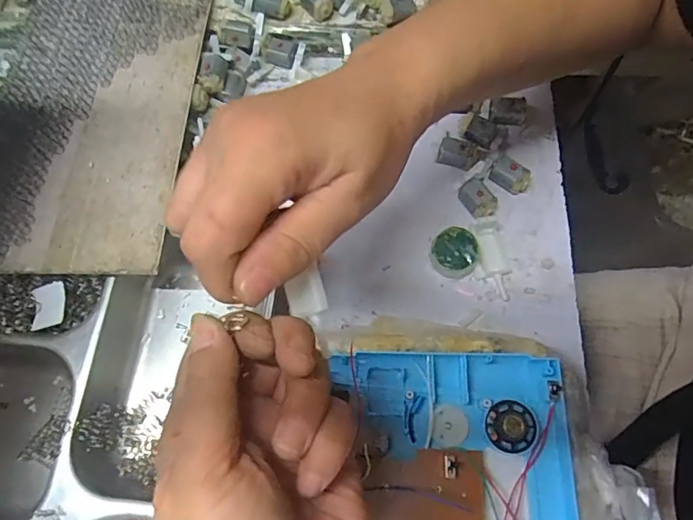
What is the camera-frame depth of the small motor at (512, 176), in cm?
36.7
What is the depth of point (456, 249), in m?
0.340
